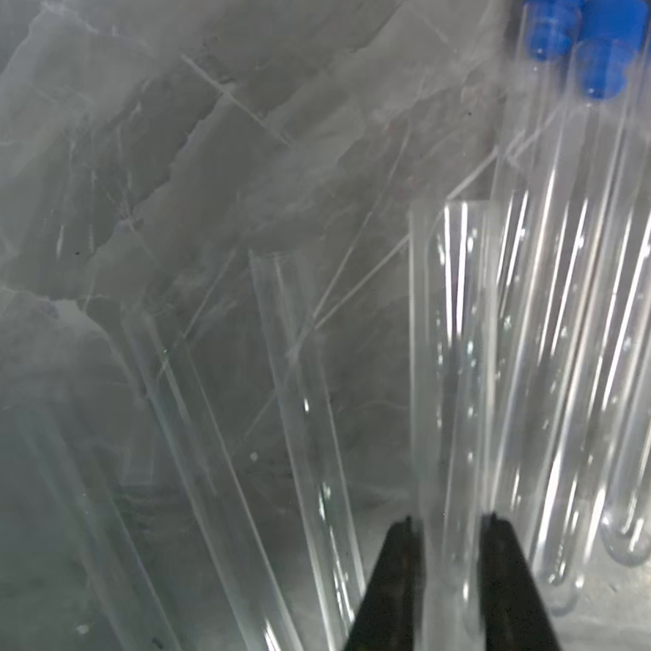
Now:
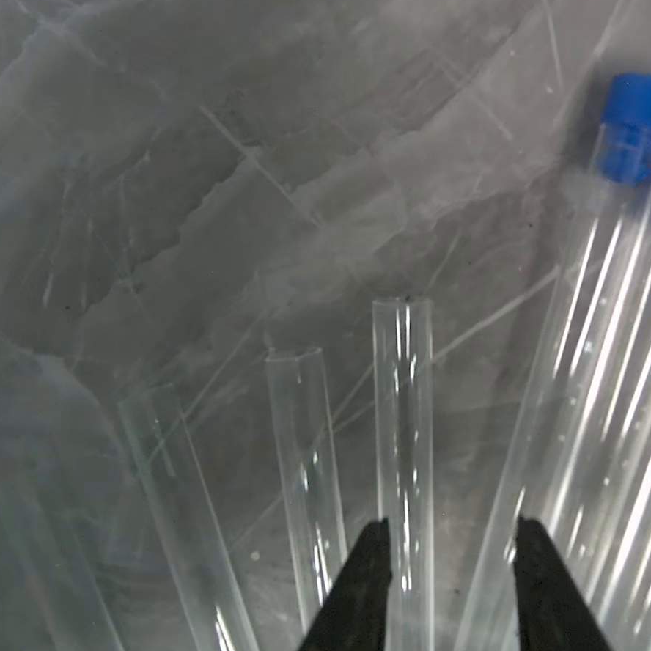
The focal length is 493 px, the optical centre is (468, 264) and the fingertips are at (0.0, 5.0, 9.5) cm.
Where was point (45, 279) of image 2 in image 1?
[58, 231]
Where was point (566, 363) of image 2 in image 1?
[511, 233]
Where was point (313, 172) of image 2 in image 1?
[280, 98]
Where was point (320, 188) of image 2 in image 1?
[288, 110]
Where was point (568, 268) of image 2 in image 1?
[506, 146]
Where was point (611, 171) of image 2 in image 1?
[537, 44]
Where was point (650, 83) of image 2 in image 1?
out of view
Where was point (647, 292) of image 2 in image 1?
[577, 156]
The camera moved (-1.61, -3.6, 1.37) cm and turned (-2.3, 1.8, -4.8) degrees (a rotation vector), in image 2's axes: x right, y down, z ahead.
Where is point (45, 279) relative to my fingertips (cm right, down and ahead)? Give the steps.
Same point in image 1: (58, 231)
Lens distortion: small
Without the rotation = (58, 231) rotated by (2.3, -1.8, 4.8) degrees = (34, 174)
Disparity in y = 174 - 279 = -105 px
Pixels from centre = 174 - 264 = -90 px
Depth = (focal length · move down - pixels from centre · move ahead) / disparity = (493 · (-3.6) - (-90) · 1.37) / (-105) = (-1774.8 - (-123.3)) / (-105) = -1651.5 / (-105) = 15.7 cm
Right of the camera = (x - centre x) · depth / focal length = (45 - 468) · 15.7 / 493 = -13.5 cm
Down from the camera = (y - centre y) · depth / focal length = (279 - 264) · 15.7 / 493 = 0.5 cm
From the fingertips = (right, down, depth) - fingertips = (-13.5, 0.5, 15.7) - (0.0, 5.0, 9.5) = (-13.5, -4.5, 6.2) cm
If I closed now, would that point be between the fingertips? no
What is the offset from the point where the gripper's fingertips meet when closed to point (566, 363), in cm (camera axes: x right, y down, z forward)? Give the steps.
Same point in image 1: (511, 233)
Lens distortion: small
Without the rotation = (511, 233) rotated by (2.3, -1.8, 4.8) degrees = (499, 216)
Disparity in y = 216 - 363 = -147 px
Pixels from centre = 216 - 264 = -48 px
Depth = (focal length · move down - pixels from centre · move ahead) / disparity = (493 · (-3.6) - (-48) · 1.37) / (-147) = (-1774.8 - (-65.76)) / (-147) = -1709.04 / (-147) = 11.6 cm
Right of the camera = (x - centre x) · depth / focal length = (566 - 468) · 11.6 / 493 = 2.3 cm
Down from the camera = (y - centre y) · depth / focal length = (363 - 264) · 11.6 / 493 = 2.3 cm
From the fingertips = (right, down, depth) - fingertips = (2.3, 2.3, 11.6) - (0.0, 5.0, 9.5) = (2.3, -2.7, 2.1) cm
If I closed now, would that point be between the fingertips? no
